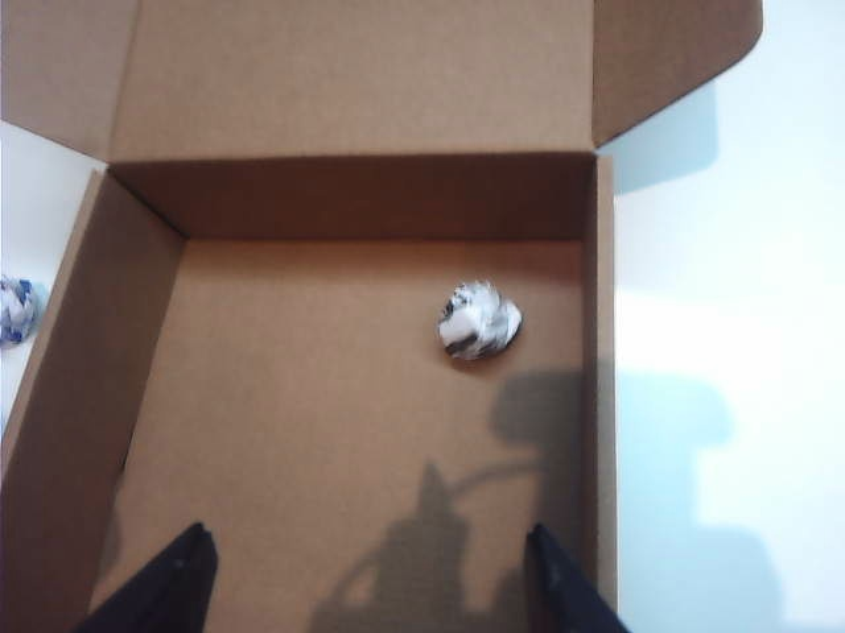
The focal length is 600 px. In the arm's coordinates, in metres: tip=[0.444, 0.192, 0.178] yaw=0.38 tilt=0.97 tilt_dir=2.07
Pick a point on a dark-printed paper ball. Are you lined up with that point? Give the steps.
Dark-printed paper ball: pixel (478, 321)
Where the gripper would land if lowered straight down: (468, 565)
Gap right in the image ≈ 0.007 m
Gap up in the image ≈ 0.087 m
Image right, in the arm's axes = (cos(yaw), sin(yaw)) = (cos(0.38), sin(0.38)) = (0.929, 0.371)
Image up, in the arm's axes = (-sin(yaw), cos(yaw)) = (-0.371, 0.929)
Move = gap right · image right + gap up · image up = 0.007 · (0.929, 0.371) + 0.087 · (-0.371, 0.929) = (-0.026, 0.083) m
Target = tip + move = (0.444, 0.192) + (-0.026, 0.083) = (0.418, 0.275) m
Length of the move = √((-0.026)² + 0.083²) = 0.087 m
Lined up (within 0.02 m)? 0.087 ≥ 0.02, so no
